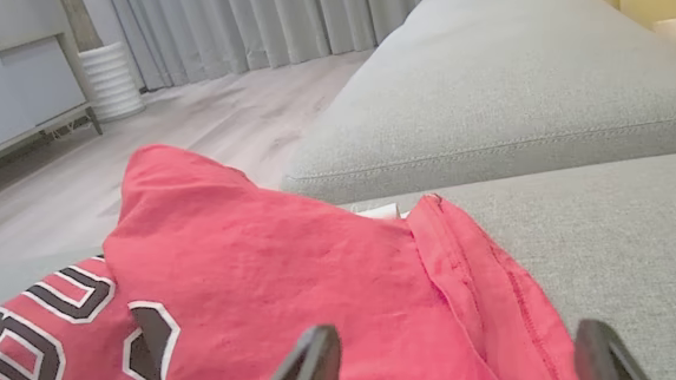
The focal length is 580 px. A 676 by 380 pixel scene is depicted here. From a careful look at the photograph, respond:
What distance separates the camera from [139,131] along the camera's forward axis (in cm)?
312.5

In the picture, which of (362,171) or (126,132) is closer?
(362,171)

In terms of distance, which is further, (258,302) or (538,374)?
(258,302)

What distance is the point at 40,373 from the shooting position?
23.5 cm

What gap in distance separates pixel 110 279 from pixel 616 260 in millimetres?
233

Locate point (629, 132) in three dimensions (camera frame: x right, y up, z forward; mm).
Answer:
(305, 64, 588)

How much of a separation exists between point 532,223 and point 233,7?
3.93 meters

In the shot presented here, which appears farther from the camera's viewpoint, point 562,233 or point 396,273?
point 562,233

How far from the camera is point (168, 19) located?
416.3 centimetres

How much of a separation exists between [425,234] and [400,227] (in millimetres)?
21

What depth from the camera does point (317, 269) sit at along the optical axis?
0.868 ft

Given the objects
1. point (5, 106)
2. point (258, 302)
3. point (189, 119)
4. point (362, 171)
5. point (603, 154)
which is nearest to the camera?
point (258, 302)

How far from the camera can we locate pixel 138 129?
10.458 feet

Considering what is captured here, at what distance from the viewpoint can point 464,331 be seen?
0.22 meters

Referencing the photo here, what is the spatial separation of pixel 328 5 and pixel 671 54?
329.9 cm

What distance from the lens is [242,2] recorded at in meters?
4.00

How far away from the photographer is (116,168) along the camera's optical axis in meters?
2.53

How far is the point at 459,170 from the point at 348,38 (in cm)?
340.9

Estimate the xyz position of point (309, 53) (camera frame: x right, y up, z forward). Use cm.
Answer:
(-15.7, 85.2, 401.2)

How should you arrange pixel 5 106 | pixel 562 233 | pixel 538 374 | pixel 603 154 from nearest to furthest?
1. pixel 538 374
2. pixel 562 233
3. pixel 603 154
4. pixel 5 106

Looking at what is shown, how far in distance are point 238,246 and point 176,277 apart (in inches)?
1.16

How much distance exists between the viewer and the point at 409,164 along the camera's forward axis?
65.7 centimetres

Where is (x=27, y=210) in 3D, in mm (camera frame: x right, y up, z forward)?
(-1068, -86, 2264)
